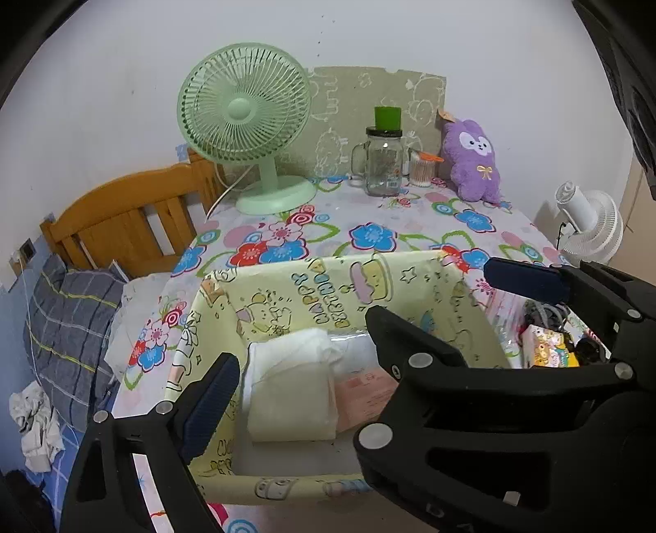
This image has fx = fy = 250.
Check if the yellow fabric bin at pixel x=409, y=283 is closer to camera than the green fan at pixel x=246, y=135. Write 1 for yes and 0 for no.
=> 1
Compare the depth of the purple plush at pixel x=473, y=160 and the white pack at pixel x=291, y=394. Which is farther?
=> the purple plush
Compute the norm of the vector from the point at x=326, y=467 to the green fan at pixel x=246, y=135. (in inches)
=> 16.4 inches
